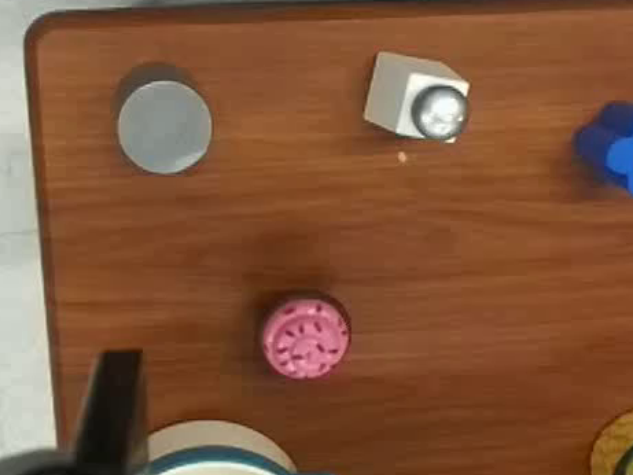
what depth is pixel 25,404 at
Roughly 134 cm
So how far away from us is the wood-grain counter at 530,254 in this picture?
Roughly 58 cm
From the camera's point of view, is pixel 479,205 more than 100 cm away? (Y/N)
N
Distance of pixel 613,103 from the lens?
Roughly 56 cm
